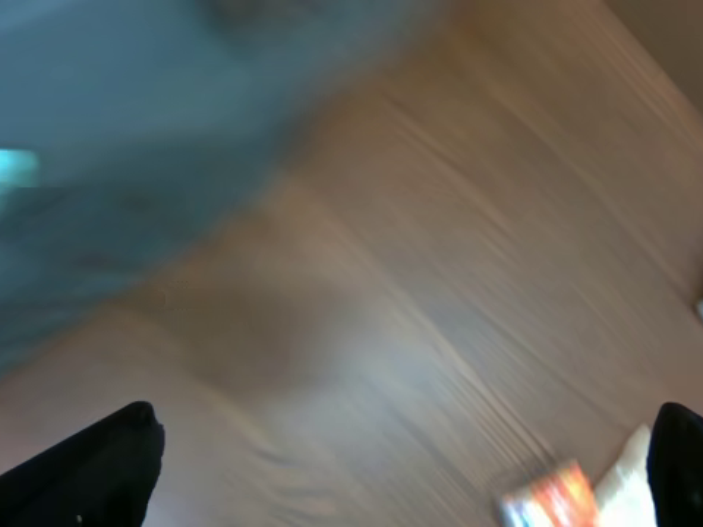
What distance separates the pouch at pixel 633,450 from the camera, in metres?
0.42 m.
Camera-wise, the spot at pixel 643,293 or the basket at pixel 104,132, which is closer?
The basket at pixel 104,132.
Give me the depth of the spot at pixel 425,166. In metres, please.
0.43 m.
